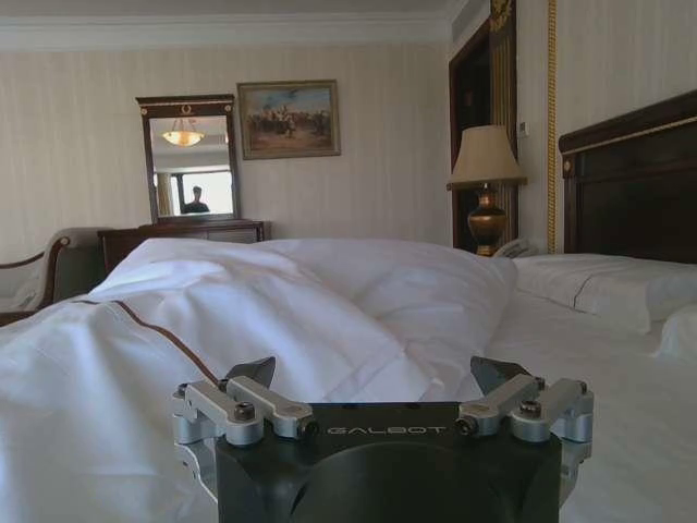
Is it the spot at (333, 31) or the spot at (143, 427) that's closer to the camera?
the spot at (143, 427)
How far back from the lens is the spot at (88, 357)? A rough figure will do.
~0.3 m
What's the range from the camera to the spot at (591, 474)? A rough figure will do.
~0.5 m
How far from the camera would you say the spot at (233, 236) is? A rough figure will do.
~3.1 m
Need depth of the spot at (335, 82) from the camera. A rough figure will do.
~3.5 m
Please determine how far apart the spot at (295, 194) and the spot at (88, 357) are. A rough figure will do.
~3.4 m
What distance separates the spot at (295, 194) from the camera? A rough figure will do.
~3.6 m
